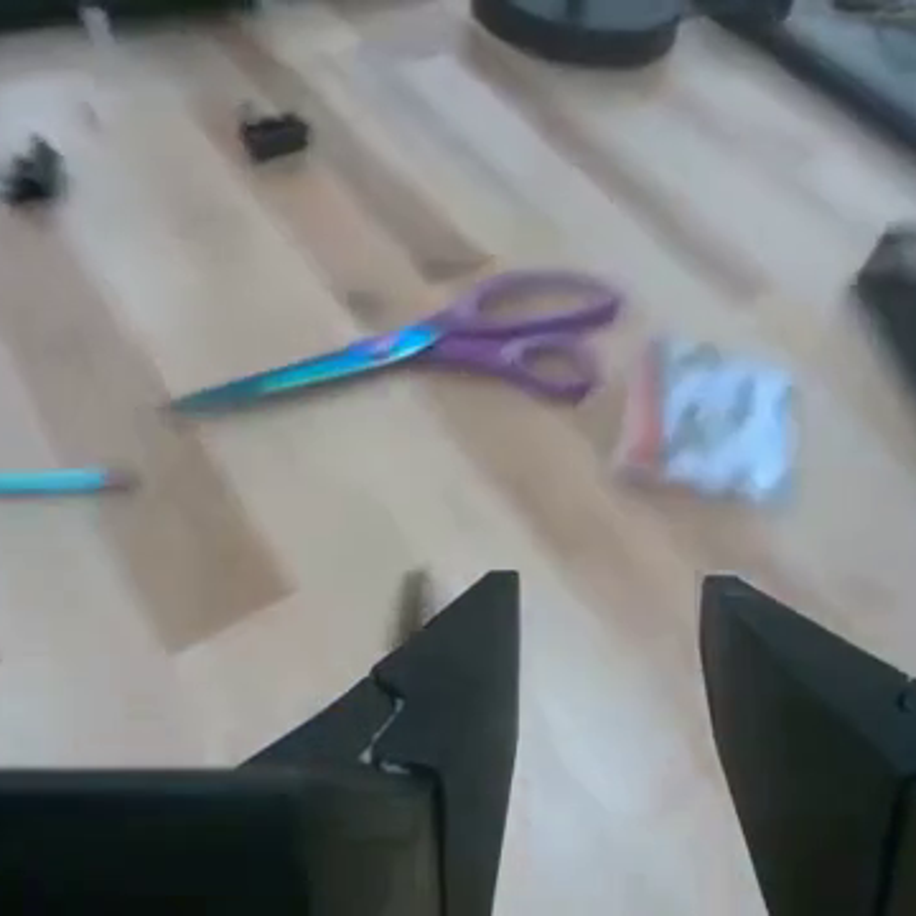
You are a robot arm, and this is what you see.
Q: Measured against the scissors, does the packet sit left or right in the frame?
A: right
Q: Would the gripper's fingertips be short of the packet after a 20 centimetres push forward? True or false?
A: true
